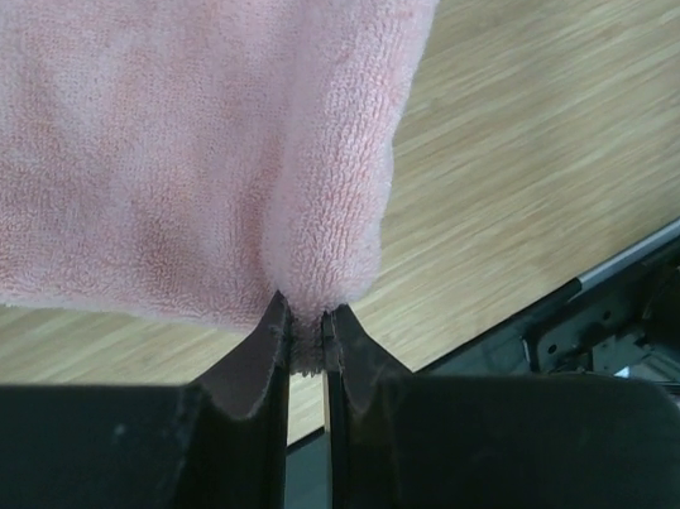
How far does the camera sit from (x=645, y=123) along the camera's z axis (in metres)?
0.258

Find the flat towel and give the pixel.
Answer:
[170, 128]

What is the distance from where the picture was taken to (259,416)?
0.065 m

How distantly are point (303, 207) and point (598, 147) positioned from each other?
7.40 inches

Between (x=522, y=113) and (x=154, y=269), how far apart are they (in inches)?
6.78

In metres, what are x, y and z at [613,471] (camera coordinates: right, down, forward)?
(0.017, 0.014, 0.031)

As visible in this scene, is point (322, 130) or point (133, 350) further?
point (133, 350)

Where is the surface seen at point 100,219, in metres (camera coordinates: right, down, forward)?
(-0.074, -0.011, 0.150)

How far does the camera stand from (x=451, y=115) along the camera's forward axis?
211 millimetres

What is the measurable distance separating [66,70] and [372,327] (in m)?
0.166

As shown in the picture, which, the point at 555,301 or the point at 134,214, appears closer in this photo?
the point at 134,214

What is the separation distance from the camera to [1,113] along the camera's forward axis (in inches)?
5.48

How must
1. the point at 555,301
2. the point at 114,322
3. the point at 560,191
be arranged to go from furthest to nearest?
the point at 555,301 → the point at 560,191 → the point at 114,322

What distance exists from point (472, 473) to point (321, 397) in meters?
0.225

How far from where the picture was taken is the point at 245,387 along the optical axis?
0.080 metres

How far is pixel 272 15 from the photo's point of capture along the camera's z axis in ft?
0.487

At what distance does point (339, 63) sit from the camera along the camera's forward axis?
0.133 m

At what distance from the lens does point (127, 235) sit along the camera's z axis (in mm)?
151
